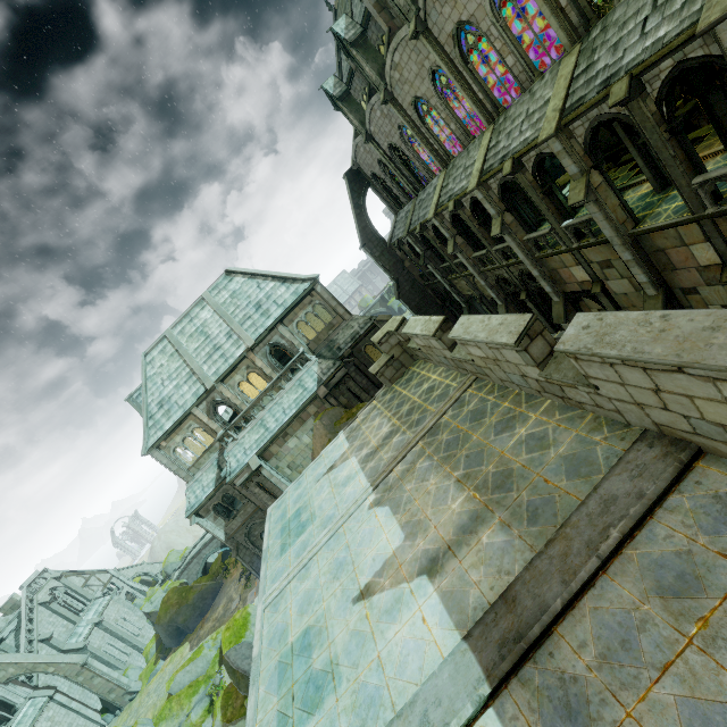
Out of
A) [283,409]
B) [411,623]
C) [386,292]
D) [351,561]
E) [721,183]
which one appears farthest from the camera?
[386,292]

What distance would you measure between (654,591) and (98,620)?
180 ft

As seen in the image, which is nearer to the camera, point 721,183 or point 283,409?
point 721,183

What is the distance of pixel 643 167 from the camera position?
15734mm

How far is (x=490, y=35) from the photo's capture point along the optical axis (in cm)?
1678

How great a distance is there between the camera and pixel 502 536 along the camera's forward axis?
19.1ft

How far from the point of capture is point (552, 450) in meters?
6.31

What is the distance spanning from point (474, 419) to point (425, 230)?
2378cm

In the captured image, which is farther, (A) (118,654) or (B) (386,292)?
(B) (386,292)

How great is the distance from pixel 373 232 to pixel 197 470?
1071 inches

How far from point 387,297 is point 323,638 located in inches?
2524

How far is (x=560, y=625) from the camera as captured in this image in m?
4.46

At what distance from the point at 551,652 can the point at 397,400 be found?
29.6ft

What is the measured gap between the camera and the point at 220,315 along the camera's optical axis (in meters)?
29.8

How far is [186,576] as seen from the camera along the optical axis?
4975 centimetres

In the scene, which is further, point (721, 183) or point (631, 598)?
point (721, 183)

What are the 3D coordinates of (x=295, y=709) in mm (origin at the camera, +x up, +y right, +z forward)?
(-6062, -1185, 6371)

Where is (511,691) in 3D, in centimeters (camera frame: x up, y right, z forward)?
(-392, 177, 435)

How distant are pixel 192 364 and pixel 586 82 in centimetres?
2872

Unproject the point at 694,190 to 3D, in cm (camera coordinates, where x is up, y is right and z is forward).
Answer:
(591, 1129, 1240)

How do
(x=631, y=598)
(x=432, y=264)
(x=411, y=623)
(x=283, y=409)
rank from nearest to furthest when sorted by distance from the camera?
1. (x=631, y=598)
2. (x=411, y=623)
3. (x=283, y=409)
4. (x=432, y=264)

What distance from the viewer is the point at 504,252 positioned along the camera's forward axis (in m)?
24.1

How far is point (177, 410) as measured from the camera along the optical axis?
28.2 metres
